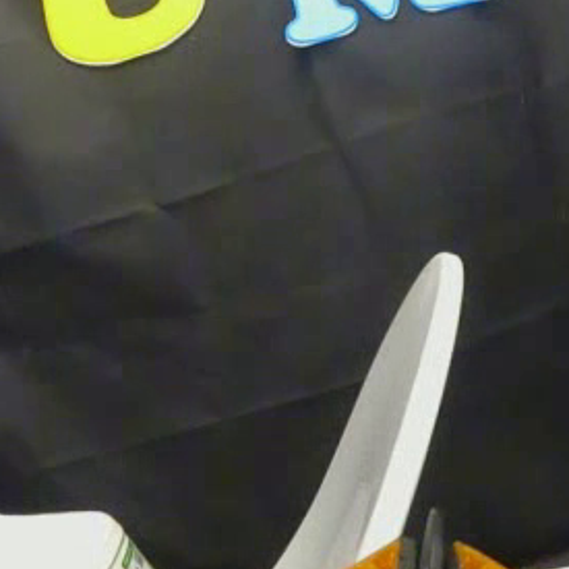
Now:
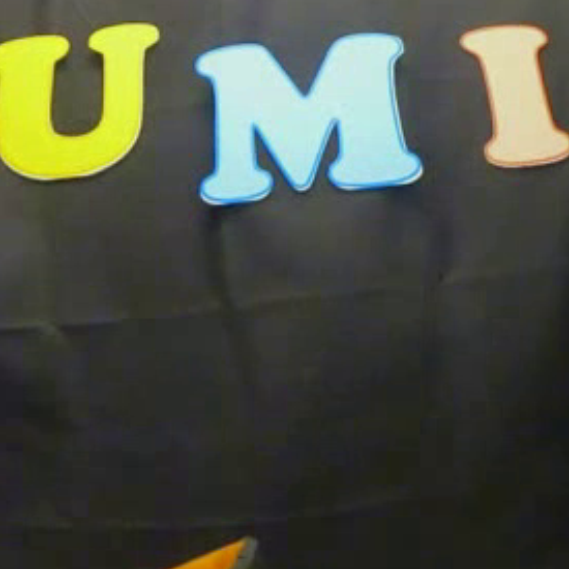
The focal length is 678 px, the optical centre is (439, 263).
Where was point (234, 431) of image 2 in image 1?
[372, 270]
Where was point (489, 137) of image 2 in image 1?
out of view
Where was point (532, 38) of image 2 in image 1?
out of view
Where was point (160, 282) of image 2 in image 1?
[264, 135]
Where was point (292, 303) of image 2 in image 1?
[403, 132]
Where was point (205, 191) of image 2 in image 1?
[291, 35]
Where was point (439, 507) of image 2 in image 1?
out of view
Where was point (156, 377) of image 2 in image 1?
[280, 231]
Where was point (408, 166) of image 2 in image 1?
out of view
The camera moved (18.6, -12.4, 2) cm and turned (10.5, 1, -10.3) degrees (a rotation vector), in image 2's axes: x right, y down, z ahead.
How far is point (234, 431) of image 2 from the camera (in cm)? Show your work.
Same point in image 1: (372, 270)
Lens distortion: too large to triangulate
Depth by eye ≈ 102.2 cm
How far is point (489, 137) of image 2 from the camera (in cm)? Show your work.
Same point in image 1: out of view, so can't triangulate
Depth by eye ≈ 116.9 cm
